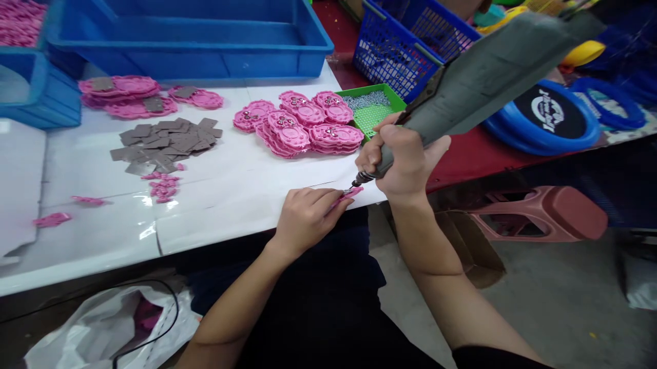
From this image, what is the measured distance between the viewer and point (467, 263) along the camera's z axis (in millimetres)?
1009

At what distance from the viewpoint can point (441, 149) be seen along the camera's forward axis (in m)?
0.154

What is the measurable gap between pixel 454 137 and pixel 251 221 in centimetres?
52.4

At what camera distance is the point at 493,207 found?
0.857 meters

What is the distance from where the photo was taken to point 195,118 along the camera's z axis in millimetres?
303

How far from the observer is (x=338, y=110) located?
310 mm

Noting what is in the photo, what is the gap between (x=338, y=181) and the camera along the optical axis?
0.294 m

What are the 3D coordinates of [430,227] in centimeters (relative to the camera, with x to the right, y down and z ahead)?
(14.3, 7.3, 21.2)

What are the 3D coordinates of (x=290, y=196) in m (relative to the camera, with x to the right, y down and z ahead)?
(-0.047, 0.023, 0.250)

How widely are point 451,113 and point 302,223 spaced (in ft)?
0.648

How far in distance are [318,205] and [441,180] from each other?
29.9cm

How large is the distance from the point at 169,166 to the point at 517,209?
1348 mm

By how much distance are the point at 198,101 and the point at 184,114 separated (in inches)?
1.64

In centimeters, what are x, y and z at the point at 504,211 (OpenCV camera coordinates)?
(93.8, 17.8, 82.9)

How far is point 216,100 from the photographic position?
1.032ft

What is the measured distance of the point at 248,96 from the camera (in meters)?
0.339

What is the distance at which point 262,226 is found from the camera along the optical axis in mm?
257

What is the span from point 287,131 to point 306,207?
18.0cm
